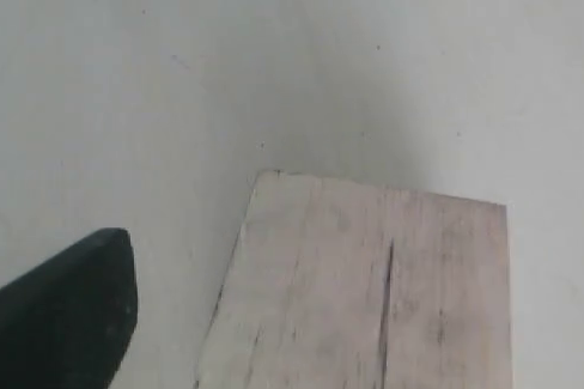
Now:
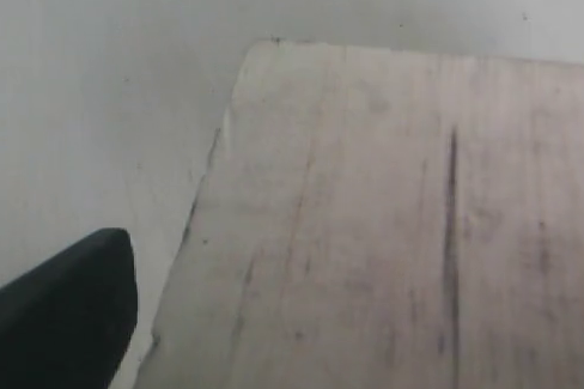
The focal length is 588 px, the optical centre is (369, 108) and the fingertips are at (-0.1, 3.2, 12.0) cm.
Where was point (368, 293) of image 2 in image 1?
[331, 354]
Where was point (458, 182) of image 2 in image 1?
[392, 280]
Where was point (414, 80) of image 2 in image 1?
[368, 207]
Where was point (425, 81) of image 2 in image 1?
[375, 208]
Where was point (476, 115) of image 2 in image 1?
[407, 233]
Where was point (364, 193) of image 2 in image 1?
[332, 286]
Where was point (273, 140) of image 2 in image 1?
[274, 246]
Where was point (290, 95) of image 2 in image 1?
[285, 213]
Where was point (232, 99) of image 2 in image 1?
[246, 215]
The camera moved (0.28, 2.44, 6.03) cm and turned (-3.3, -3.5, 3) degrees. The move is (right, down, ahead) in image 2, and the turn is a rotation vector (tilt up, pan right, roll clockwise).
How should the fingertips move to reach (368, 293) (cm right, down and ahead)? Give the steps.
Same point in image 1: (331, 354)
Lens distortion: small, but the parallax is too slight for a reliable depth
Estimated depth ≈ 9.4 cm
Right of the camera = (x - centre x) × depth / focal length = (368 - 369) × 9.4 / 588 = 0.0 cm
Down from the camera = (y - centre y) × depth / focal length = (293 - 108) × 9.4 / 588 = 3.0 cm
From the fingertips = (right, down, depth) - fingertips = (0.0, 3.0, 9.4) - (-0.1, 3.2, 12.0) = (0.1, -0.2, -2.6) cm
Between the fingers? maybe
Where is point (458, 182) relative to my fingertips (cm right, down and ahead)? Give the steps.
Same point in image 1: (392, 280)
Lens distortion: small
Corrected for the turn = (392, 280) rotated by (3.3, 3.5, -3) degrees = (436, 242)
Shift in y = 242 - 182 = 60 px
Pixels from centre = 242 - 108 = 134 px
Depth = (focal length × move down - pixels from centre × move ahead) / shift = (588 × 2.44 - 134 × 6.03) / 60 = (1434.72 - 808.02) / 60 = 626.7 / 60 = 10.4 cm
Right of the camera = (x - centre x) × depth / focal length = (458 - 369) × 10.4 / 588 = 1.6 cm
Down from the camera = (y - centre y) × depth / focal length = (182 - 108) × 10.4 / 588 = 1.3 cm
From the fingertips = (right, down, depth) - fingertips = (1.6, 1.3, 10.4) - (-0.1, 3.2, 12.0) = (1.7, -1.9, -1.6) cm
Between the fingers? no
